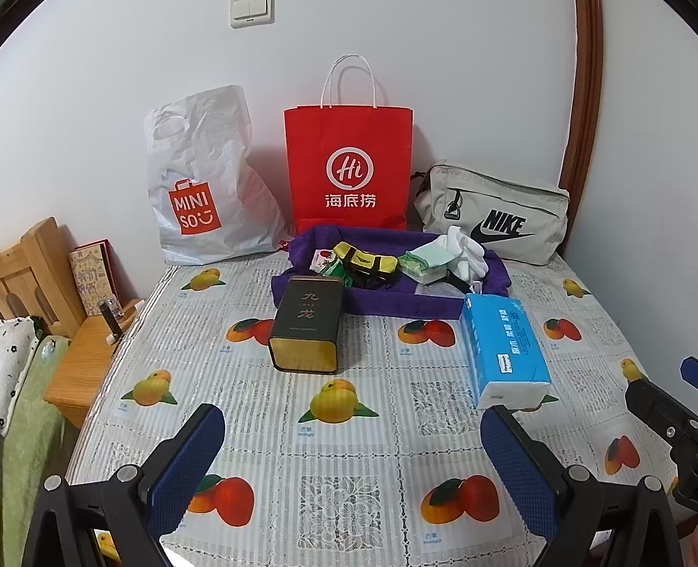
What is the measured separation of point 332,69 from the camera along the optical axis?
0.534 m

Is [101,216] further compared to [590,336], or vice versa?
[101,216]

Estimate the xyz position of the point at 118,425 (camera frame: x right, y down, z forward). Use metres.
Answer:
(-0.293, 0.167, 0.278)

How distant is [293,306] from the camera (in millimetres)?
375

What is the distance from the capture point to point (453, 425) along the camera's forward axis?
304 mm

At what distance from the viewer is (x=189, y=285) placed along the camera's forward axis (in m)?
0.514

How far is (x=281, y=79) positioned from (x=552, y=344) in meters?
0.704

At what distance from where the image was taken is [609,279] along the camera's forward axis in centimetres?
57.7

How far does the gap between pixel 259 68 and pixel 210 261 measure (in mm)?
418

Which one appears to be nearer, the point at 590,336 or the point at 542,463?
the point at 542,463

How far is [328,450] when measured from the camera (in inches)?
11.17

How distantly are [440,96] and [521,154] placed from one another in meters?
0.264

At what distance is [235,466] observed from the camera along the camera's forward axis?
10.31 inches

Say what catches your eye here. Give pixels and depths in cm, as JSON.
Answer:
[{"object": "green-white pack", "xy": [426, 266], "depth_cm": 47.1}, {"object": "purple cloth tray", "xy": [388, 301], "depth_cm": 44.1}, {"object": "white Miniso plastic bag", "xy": [201, 190], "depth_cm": 45.5}, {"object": "grey Nike pouch", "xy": [499, 215], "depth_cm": 56.4}, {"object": "blue tissue pack", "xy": [504, 349], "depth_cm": 32.3}, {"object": "yellow-black pouch", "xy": [365, 261], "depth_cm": 52.1}]

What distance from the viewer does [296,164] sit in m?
0.544

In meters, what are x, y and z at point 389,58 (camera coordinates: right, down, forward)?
(0.083, -0.482, 0.527)

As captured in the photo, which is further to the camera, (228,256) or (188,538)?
(228,256)

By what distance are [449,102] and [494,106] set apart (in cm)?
11.8
